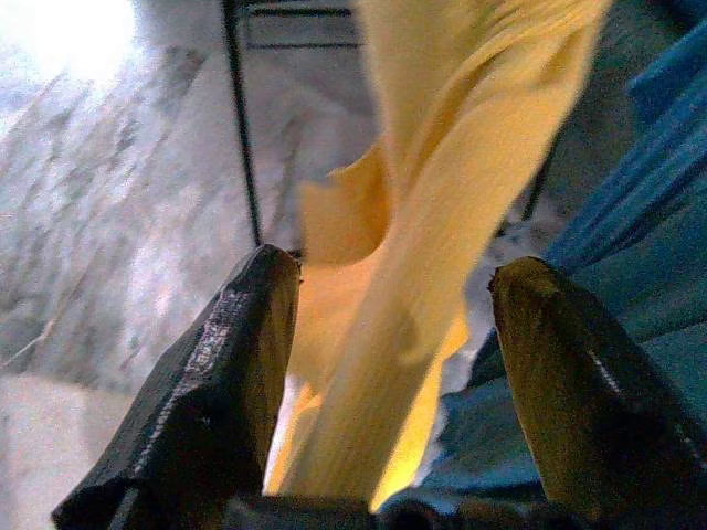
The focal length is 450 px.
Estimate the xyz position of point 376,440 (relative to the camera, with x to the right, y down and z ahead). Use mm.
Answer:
(4, 31, 76)

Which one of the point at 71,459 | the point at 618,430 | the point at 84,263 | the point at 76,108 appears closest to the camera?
the point at 618,430

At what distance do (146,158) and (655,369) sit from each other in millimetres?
1020

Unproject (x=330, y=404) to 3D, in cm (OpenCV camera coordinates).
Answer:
(-0.4, 2.6, 7.9)

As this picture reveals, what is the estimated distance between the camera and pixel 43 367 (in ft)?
2.377

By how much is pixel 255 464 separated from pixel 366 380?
2.3cm

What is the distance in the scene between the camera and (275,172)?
95.4 centimetres

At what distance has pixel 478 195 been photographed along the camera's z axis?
3.53 inches

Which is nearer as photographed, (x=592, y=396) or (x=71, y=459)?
(x=592, y=396)

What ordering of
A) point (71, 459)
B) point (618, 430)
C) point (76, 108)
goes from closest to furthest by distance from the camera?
1. point (618, 430)
2. point (71, 459)
3. point (76, 108)

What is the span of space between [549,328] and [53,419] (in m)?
0.822

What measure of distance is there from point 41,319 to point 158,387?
34.02 inches

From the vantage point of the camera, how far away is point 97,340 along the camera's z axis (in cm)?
75.2

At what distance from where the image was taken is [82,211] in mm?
864

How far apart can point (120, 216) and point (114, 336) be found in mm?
243

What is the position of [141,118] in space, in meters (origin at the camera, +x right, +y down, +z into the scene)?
(-0.465, -0.310, 0.988)

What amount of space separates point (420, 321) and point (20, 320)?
0.887 m

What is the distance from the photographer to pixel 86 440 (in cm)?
68.0

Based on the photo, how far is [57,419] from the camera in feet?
2.265

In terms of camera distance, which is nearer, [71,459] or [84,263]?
[71,459]

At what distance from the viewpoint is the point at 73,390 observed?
0.711m

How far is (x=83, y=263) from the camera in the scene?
2.675 ft

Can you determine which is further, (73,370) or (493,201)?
(73,370)
